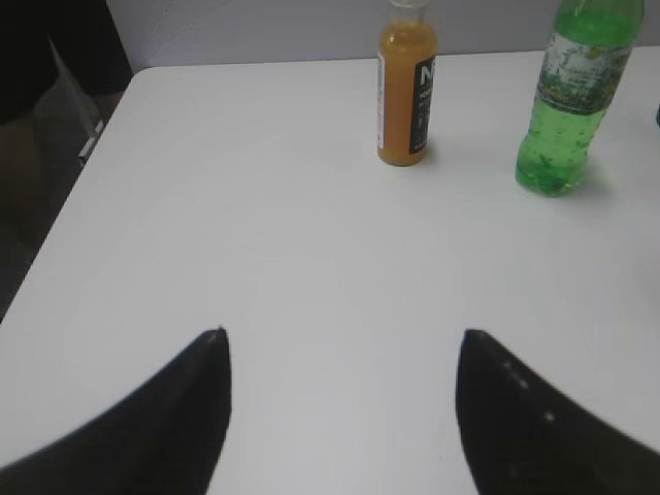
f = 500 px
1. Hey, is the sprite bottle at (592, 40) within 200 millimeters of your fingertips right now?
No.
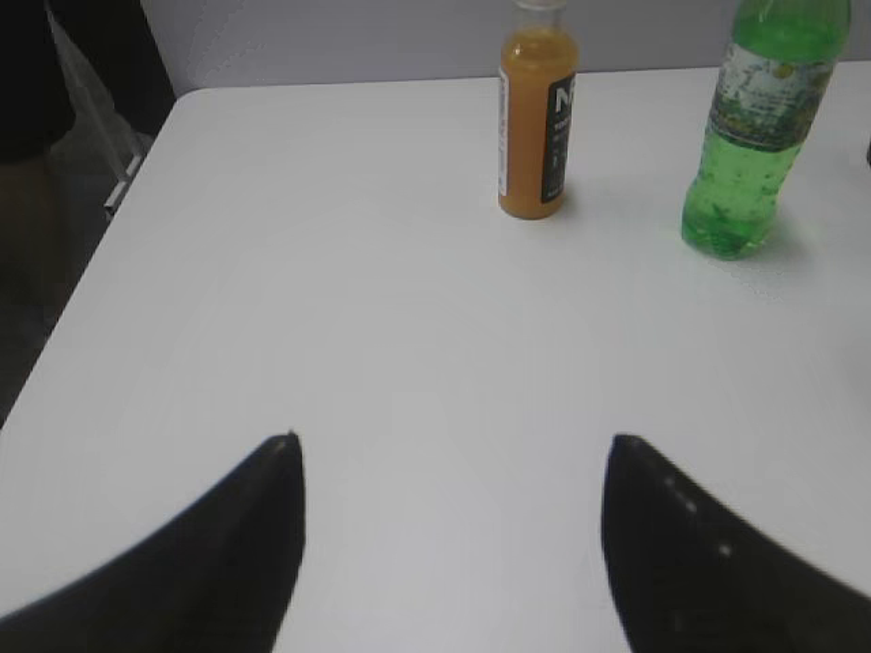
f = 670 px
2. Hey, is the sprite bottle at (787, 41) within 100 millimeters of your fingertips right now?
No.
